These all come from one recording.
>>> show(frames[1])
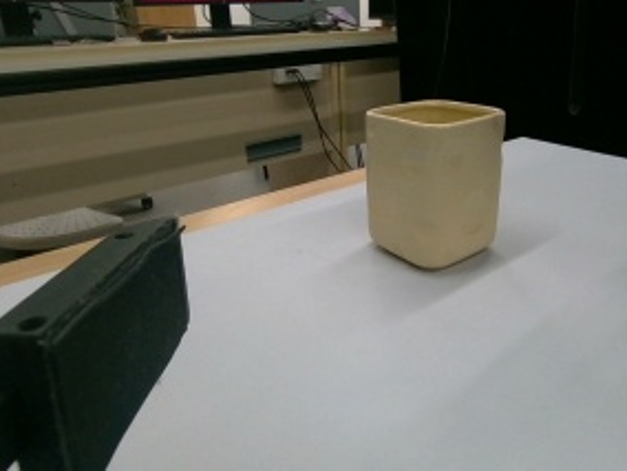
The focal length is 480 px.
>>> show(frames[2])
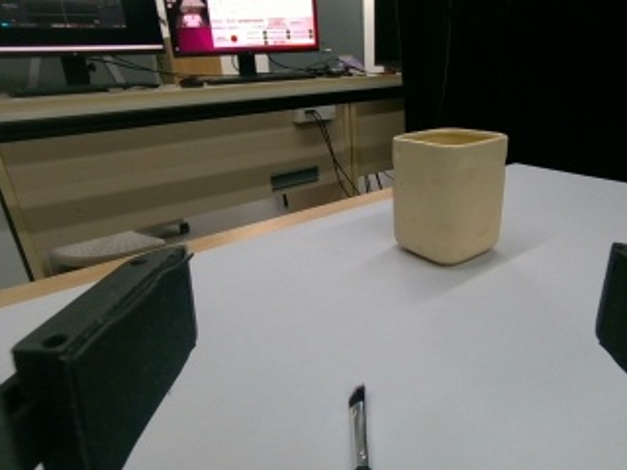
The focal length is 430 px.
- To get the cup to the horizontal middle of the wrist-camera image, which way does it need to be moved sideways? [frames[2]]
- Left
